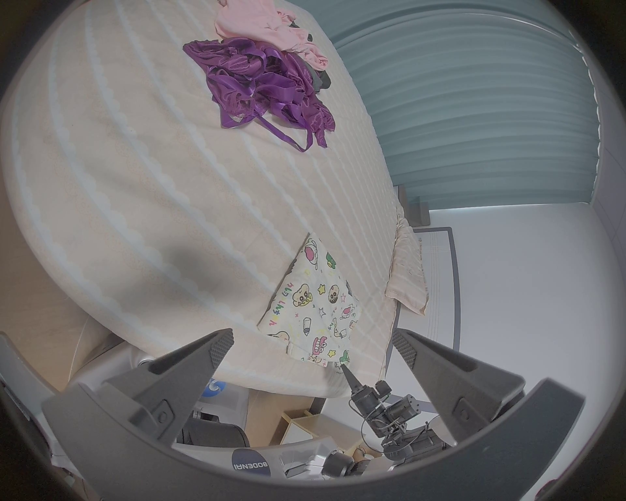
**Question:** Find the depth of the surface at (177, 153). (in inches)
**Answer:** 6.5 inches

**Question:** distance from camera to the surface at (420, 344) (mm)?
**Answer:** 66 millimetres

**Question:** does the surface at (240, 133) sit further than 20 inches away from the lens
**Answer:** No

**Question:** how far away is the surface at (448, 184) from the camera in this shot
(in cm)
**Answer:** 130.6 centimetres

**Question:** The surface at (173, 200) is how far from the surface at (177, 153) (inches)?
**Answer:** 2.6 inches

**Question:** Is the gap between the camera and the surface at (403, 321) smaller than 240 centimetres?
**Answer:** Yes

